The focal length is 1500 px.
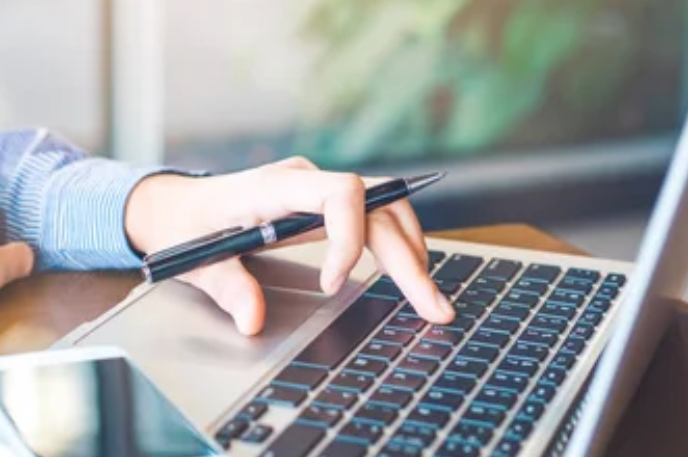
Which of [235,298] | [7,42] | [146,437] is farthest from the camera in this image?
[7,42]

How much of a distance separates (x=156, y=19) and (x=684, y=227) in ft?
7.75

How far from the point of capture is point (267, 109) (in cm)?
303

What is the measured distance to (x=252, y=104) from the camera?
3.02 metres

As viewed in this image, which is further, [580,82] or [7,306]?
[580,82]

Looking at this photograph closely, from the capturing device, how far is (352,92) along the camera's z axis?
3.08 meters

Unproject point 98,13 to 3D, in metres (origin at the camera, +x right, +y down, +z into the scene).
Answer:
(-0.48, -0.42, 2.93)

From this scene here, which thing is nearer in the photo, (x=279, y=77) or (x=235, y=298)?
(x=235, y=298)

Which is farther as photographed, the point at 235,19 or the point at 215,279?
the point at 235,19

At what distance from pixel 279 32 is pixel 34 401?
7.59 ft

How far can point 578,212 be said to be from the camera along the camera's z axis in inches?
131

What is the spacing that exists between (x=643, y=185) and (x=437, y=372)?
8.79ft

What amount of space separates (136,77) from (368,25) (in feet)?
1.58

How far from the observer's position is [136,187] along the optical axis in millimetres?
1024

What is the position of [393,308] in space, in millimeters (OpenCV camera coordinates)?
(29, 47, 886)

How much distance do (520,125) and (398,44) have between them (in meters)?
0.36

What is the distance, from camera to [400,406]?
0.73 meters

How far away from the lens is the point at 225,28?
2.94 meters

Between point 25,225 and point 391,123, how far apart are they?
212 centimetres

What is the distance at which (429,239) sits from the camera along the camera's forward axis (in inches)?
40.7

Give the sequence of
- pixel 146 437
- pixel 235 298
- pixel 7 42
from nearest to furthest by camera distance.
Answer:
pixel 146 437 → pixel 235 298 → pixel 7 42

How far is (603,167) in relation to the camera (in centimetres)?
336

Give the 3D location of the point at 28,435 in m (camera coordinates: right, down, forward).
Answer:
(-0.14, 0.09, 0.68)
